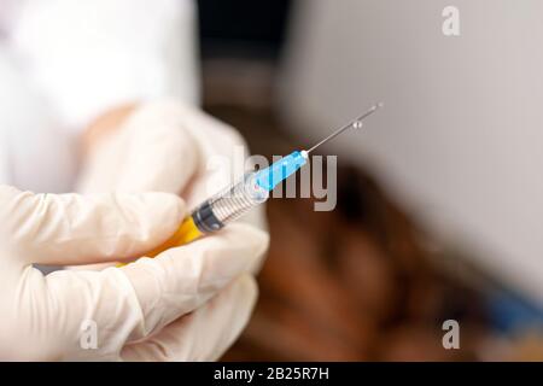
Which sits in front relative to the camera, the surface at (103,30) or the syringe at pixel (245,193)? The syringe at pixel (245,193)
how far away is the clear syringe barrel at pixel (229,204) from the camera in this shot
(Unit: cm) 31.5 cm
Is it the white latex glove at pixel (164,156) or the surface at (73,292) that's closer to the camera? The surface at (73,292)
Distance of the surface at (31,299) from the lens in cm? 28.5 cm
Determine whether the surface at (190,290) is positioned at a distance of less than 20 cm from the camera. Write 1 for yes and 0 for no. 0
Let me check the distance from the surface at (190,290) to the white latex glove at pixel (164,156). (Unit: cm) 5.9 cm
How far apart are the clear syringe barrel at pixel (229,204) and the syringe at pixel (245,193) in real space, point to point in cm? 0.7 cm
